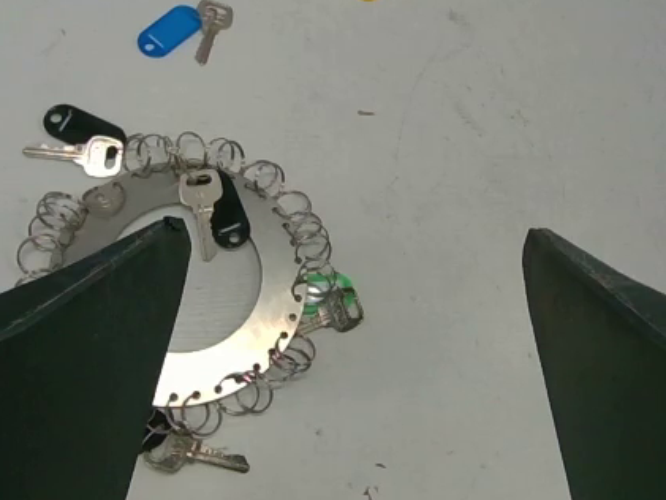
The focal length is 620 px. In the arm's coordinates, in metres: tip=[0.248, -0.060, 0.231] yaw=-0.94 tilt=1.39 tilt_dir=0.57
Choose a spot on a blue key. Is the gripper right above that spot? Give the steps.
Blue key: at (181, 21)
Going straight down, the gripper lands at: (236, 381)
Offset right in the picture ≈ -0.065 m
Offset up in the picture ≈ 0.227 m
Picture right, in the arm's axes = (cos(yaw), sin(yaw)) = (cos(-0.94), sin(-0.94)) = (0.590, -0.808)
Picture up, in the arm's axes = (-sin(yaw), cos(yaw)) = (0.808, 0.590)
Move = offset right · picture right + offset up · picture up = -0.065 · (0.590, -0.808) + 0.227 · (0.808, 0.590) = (0.145, 0.186) m
Goal = tip + move = (0.248, -0.060) + (0.145, 0.186) = (0.393, 0.126) m
Length of the move = √(0.145² + 0.186²) = 0.236 m
Lined up (within 0.02 m)? 0.236 ≥ 0.02, so no
